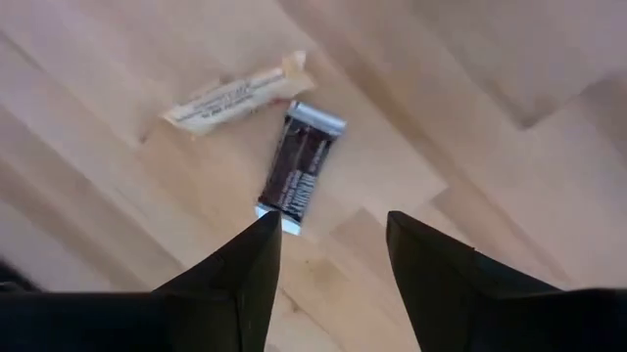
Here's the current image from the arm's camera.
Q: What direction should the gripper shift laterally to get farther from the pale cream-wrapped candy?
A: right
Q: Say the dark brown candy bar slides left. Does it end up farther from the gripper? Return a boolean.
A: true
Q: Answer up or down. In the frame, which way is the dark brown candy bar from the pale cream-wrapped candy?
A: down
